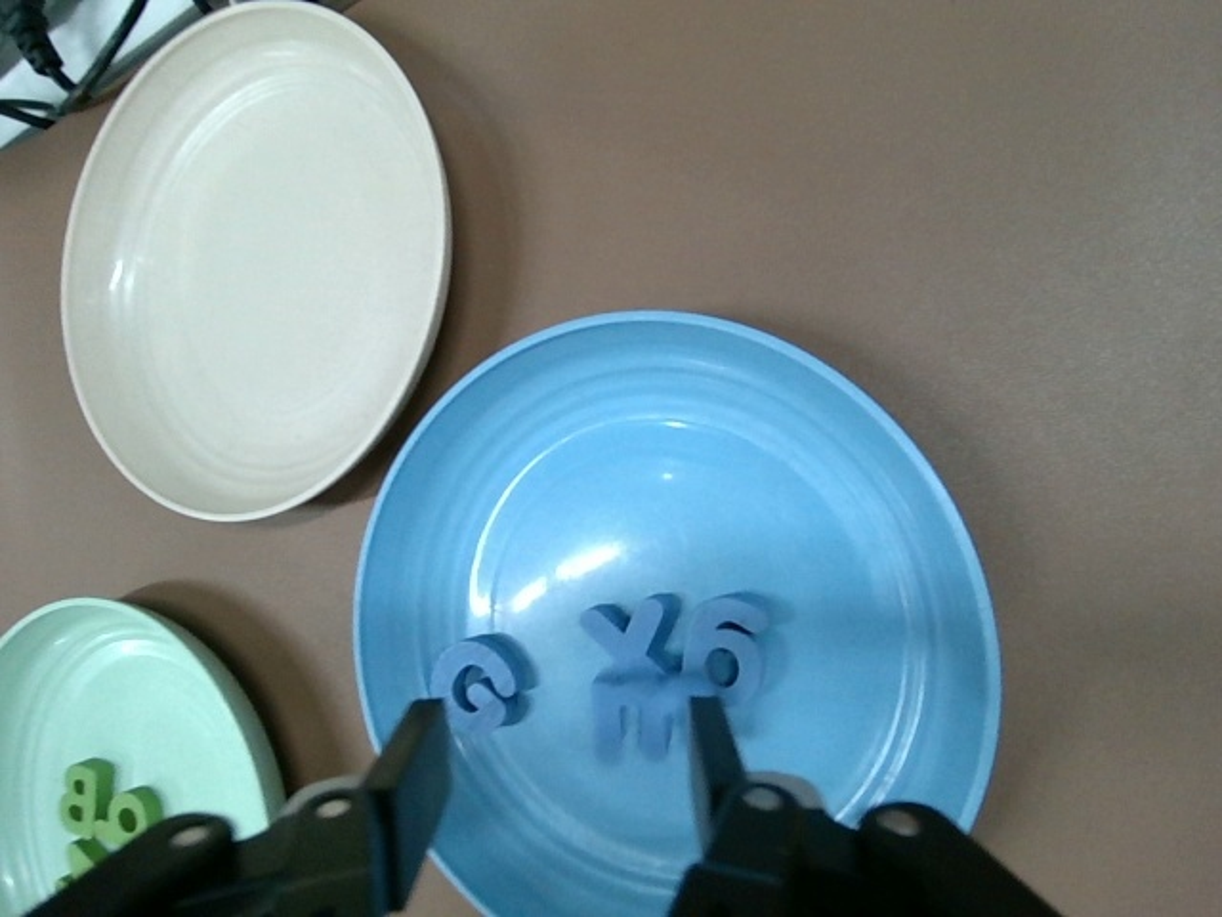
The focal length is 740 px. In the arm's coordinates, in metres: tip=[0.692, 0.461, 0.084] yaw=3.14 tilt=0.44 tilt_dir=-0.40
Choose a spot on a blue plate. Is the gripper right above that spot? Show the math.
Blue plate: pixel (839, 514)
Where the gripper would land: (672, 661)
Offset right in the picture: about 0.052 m
Offset up in the picture: about 0.046 m
Picture right, in the arm's axes = (cos(yaw), sin(yaw)) = (cos(3.14), sin(3.14)) = (-1.000, 0.002)
Picture up, in the arm's axes = (-sin(yaw), cos(yaw)) = (-0.002, -1.000)
Move = offset right * picture right + offset up * picture up = 0.052 * (-1.000, 0.002) + 0.046 * (-0.002, -1.000) = (-0.052, -0.046) m
New position = tip + move = (0.692, 0.461) + (-0.052, -0.046) = (0.640, 0.415) m
Length of the move = sqrt((-0.052)^2 + (-0.046)^2) = 0.069 m
Lined up (within 0.02 m)? 0.069 >= 0.02, so no
